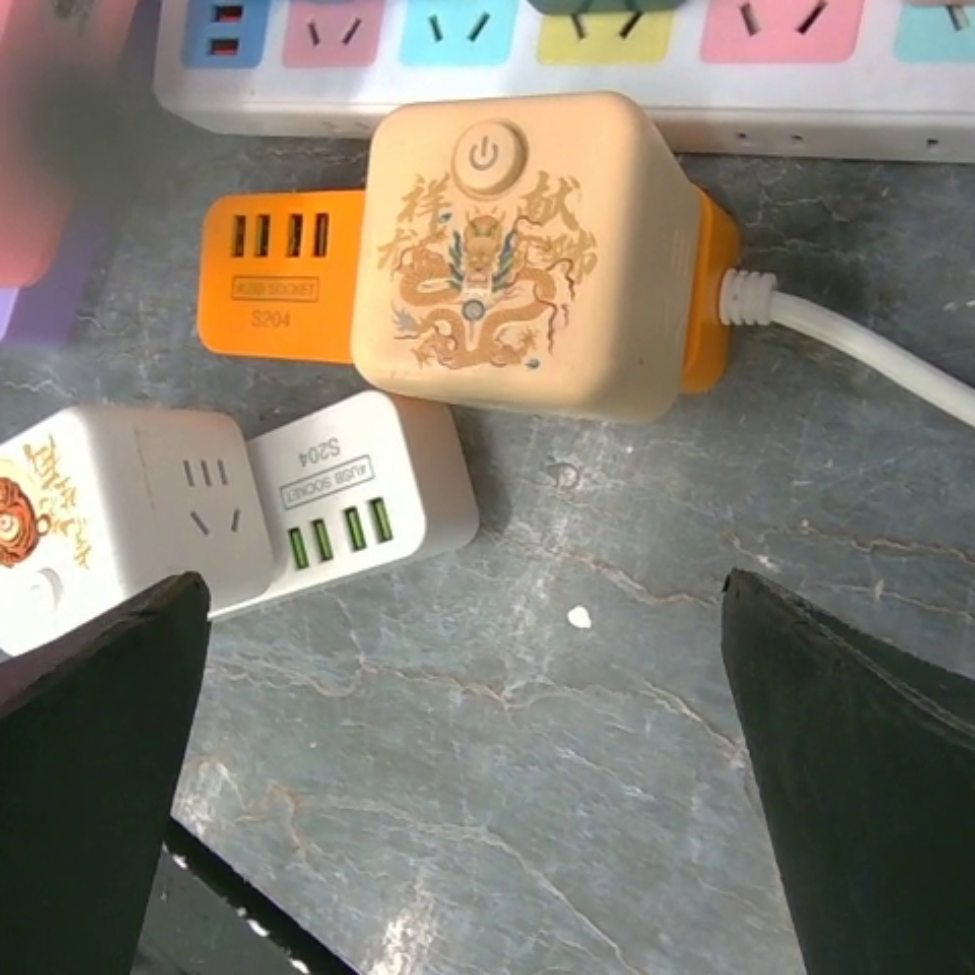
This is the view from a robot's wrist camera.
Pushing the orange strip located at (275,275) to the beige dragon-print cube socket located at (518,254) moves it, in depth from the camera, closer
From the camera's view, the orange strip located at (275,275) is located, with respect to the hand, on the left.
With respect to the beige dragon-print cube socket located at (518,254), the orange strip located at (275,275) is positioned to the left in the frame.
